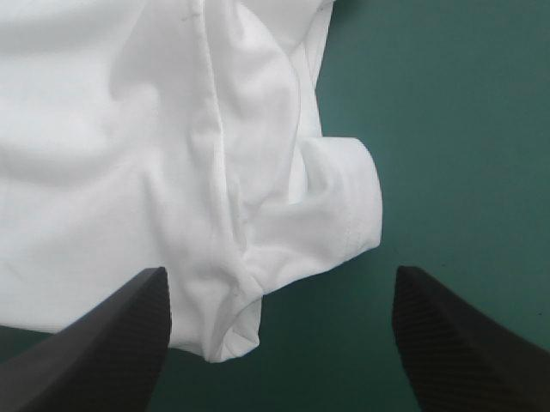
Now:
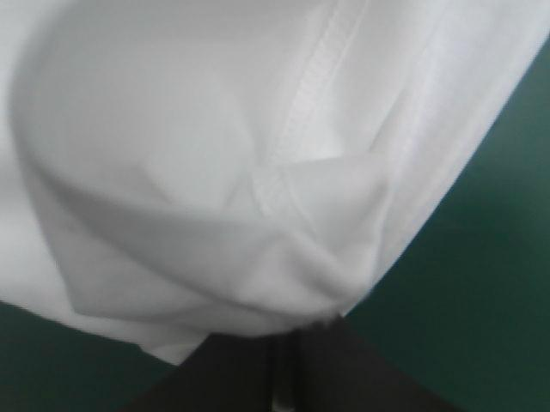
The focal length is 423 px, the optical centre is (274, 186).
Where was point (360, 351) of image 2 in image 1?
on the gripper
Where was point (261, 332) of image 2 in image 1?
on the gripper
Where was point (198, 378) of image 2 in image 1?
on the gripper
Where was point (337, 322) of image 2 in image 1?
on the gripper
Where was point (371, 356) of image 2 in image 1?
on the gripper
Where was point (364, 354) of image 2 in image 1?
on the gripper
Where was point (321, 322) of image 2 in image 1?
on the gripper
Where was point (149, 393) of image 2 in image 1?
on the gripper
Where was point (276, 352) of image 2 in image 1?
on the gripper
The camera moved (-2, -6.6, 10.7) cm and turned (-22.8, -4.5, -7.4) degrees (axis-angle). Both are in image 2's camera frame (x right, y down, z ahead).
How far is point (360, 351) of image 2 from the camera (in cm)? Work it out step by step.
Same point in image 1: it moves with the camera, so can't triangulate
Estimated depth ≈ 7.7 cm
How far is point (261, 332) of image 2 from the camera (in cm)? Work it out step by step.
Same point in image 1: it moves with the camera, so can't triangulate
Estimated depth ≈ 8.6 cm
